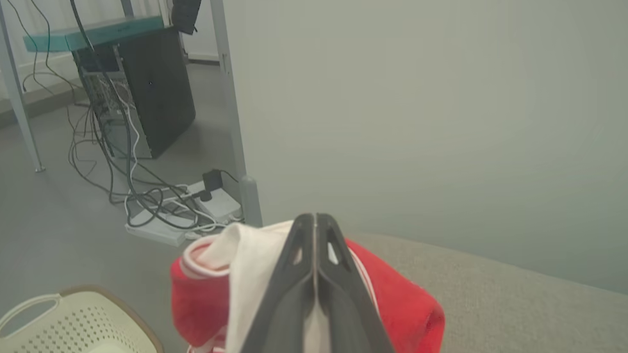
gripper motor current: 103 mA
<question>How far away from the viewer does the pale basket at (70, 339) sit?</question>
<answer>23.2 inches, roughly.</answer>
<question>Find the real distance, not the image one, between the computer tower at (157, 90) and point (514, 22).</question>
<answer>The distance is about 55.1 inches.</answer>
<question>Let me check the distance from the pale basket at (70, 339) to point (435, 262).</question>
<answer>I get 27.6 inches.</answer>
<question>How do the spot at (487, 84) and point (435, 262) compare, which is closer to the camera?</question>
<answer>It looks like point (435, 262) is nearer.</answer>
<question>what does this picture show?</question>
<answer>a gripper at a red and white piece of fabric, with a pale panel behind it and a computer, messy cables and a basket off to the left.</answer>
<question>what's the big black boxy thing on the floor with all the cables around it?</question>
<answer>a computer tower</answer>
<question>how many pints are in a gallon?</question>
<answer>8 pints</answer>
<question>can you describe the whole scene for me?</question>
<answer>a dark gripper is in front of a bunched-up red and white cloth, with a plain pale panel behind it. off to the left there's a black computer tower on a grey floor with a tangle of cables and power strips. part of a cream basket with holes shows in the bottom left corner.</answer>
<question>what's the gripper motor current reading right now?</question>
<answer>the gripper motor current is 103 mA.</answer>
